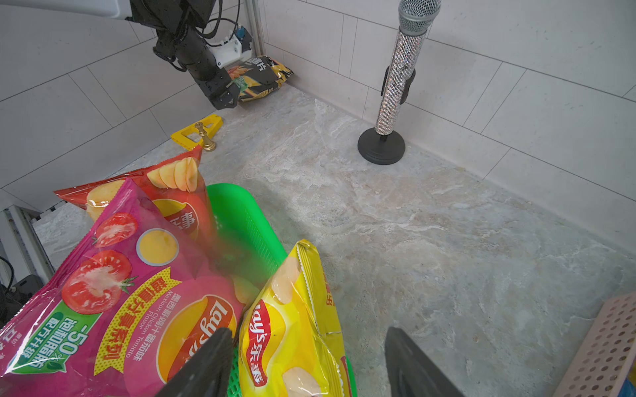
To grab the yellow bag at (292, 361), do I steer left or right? Left
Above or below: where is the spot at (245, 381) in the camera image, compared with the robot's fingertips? Below
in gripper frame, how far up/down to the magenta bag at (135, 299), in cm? 8.9 centimetres down
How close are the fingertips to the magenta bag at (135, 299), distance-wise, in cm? 22.2 centimetres
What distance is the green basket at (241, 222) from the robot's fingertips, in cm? 32.3 centimetres
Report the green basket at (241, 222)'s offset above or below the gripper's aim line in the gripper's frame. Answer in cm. 10.6 centimetres down
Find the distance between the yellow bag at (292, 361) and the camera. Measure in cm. 19.3 centimetres
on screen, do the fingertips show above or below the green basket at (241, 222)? Below
